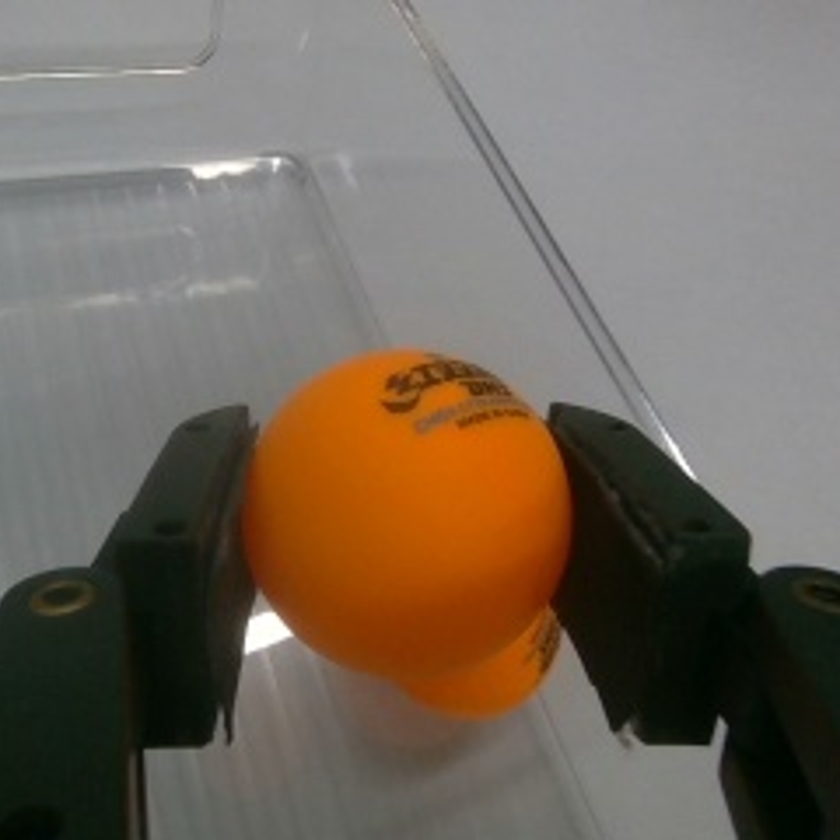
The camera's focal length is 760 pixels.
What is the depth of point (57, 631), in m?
0.065
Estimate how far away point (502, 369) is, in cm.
23.4
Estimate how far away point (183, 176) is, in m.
0.246
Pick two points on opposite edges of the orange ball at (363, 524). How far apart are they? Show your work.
Physical span ≈ 3.7 cm
Edge pixels: (247, 509), (569, 551)
Span in pixels = √((569 - 247)² + (551 - 509)²) = 325 px
